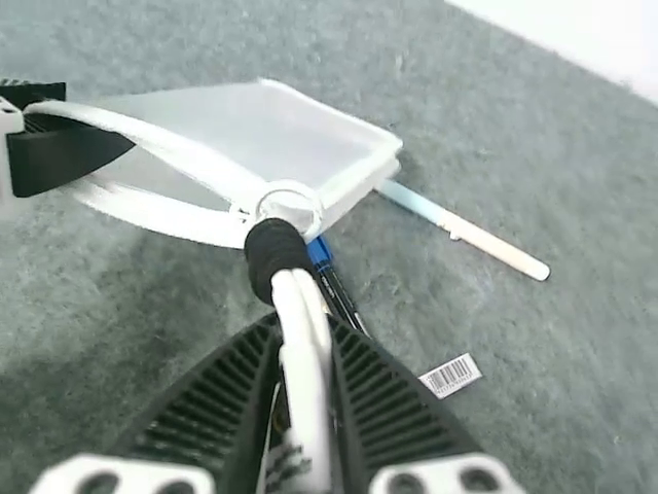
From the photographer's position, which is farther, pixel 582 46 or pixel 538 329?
pixel 582 46

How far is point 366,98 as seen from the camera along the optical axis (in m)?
0.39

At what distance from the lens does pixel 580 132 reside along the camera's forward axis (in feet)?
1.27

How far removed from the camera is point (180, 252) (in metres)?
0.30

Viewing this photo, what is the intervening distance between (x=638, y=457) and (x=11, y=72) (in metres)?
0.51

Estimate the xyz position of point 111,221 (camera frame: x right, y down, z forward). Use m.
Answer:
(-0.152, -0.017, 0.312)

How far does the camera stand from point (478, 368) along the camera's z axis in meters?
0.28

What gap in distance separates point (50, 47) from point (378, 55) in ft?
0.91

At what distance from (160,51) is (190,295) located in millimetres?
227

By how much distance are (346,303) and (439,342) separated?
6.2 centimetres

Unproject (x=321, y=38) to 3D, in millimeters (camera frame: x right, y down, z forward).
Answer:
(-16, -187, 417)

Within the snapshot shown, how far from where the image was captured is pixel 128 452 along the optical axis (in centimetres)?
8.3

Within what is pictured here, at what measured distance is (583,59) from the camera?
0.42m

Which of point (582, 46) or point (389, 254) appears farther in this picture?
point (582, 46)

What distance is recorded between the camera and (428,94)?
0.39m

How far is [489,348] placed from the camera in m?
0.29
